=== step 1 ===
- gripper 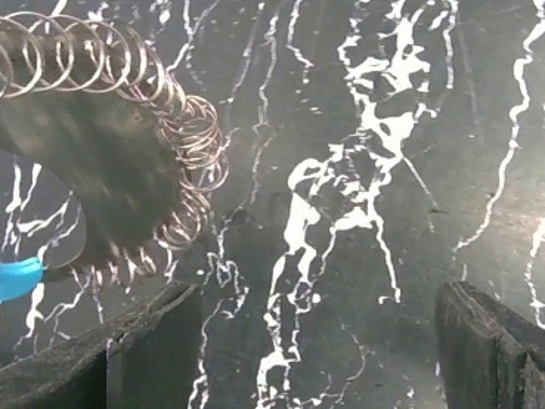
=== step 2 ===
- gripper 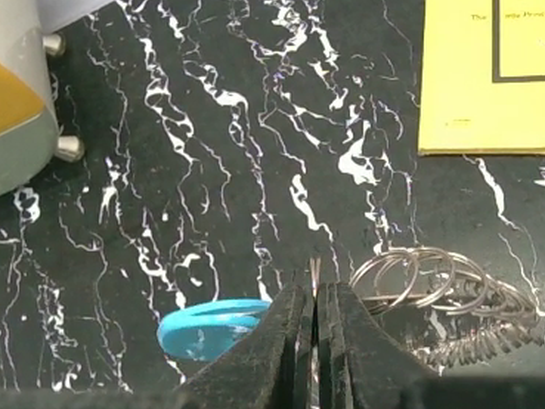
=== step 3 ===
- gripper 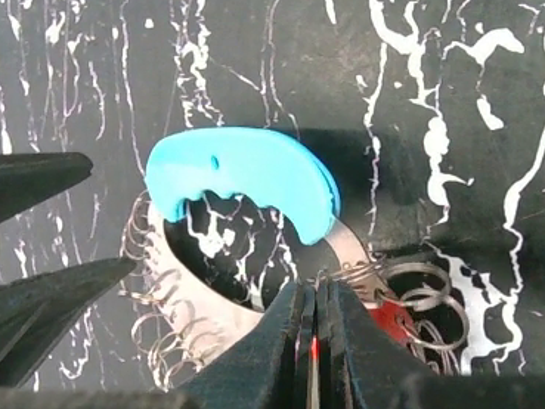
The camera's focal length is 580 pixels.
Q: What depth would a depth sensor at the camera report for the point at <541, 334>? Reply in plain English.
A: I'd say 172 mm.
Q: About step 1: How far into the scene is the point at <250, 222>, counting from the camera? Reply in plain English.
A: I'd estimate 324 mm.
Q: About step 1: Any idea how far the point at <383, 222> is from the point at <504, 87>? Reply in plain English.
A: About 89 mm.
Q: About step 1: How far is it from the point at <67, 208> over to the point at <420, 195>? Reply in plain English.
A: Around 228 mm.
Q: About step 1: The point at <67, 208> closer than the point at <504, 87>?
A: No.
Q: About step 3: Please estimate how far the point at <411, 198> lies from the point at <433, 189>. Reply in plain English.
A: ~9 mm
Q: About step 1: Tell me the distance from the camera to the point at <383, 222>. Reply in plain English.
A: Approximately 291 mm.
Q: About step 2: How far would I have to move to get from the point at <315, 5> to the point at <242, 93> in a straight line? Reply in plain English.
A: About 108 mm, straight-line.
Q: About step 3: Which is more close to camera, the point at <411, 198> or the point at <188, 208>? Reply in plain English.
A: The point at <411, 198>, I think.
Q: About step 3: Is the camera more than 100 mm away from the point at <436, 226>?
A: Yes.
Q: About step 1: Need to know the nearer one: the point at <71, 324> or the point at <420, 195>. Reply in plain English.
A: The point at <420, 195> sits closer.
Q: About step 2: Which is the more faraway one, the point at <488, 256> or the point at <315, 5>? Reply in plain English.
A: I'd go with the point at <315, 5>.
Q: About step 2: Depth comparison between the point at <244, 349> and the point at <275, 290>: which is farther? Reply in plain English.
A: It's the point at <275, 290>.
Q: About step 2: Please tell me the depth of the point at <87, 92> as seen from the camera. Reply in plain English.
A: I'd say 597 mm.
